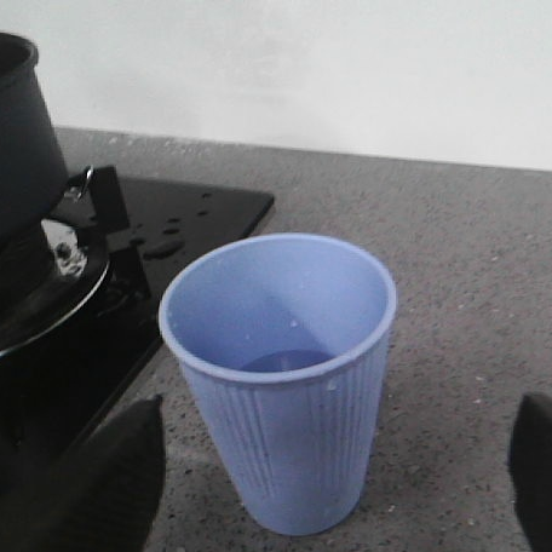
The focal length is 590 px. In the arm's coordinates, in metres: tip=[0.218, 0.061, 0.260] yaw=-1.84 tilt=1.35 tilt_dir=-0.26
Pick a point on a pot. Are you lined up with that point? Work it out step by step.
Pot: pixel (10, 176)
Spot straight below the gripper: below the image
Error right in the image ≈ -0.174 m
Error up in the image ≈ 0.212 m
Image right, in the arm's axes = (cos(yaw), sin(yaw)) = (cos(-1.84), sin(-1.84)) = (-0.266, -0.964)
Image up, in the arm's axes = (-sin(yaw), cos(yaw)) = (0.964, -0.266)
Move = error right × image right + error up × image up = -0.174 × (-0.266, -0.964) + 0.212 × (0.964, -0.266) = (0.251, 0.111) m
Target = tip + move = (0.218, 0.061) + (0.251, 0.111) = (0.469, 0.172) m
Length of the move = √(0.251² + 0.111²) = 0.274 m
Lined up (within 0.02 m)? 0.274 ≥ 0.02, so no
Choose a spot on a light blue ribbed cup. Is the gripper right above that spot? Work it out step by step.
Light blue ribbed cup: pixel (265, 308)
Spot straight below the gripper: below the image
Error right in the image ≈ -0.036 m
Error up in the image ≈ 0.120 m
Image right, in the arm's axes = (cos(yaw), sin(yaw)) = (cos(-1.84), sin(-1.84)) = (-0.266, -0.964)
Image up, in the arm's axes = (-sin(yaw), cos(yaw)) = (0.964, -0.266)
Move = error right × image right + error up × image up = -0.036 × (-0.266, -0.964) + 0.120 × (0.964, -0.266) = (0.125, 0.003) m
Target = tip + move = (0.218, 0.061) + (0.125, 0.003) = (0.343, 0.064) m
Length of the move = √(0.125² + 0.003²) = 0.125 m
Lined up (within 0.02 m)? 0.125 ≥ 0.02, so no
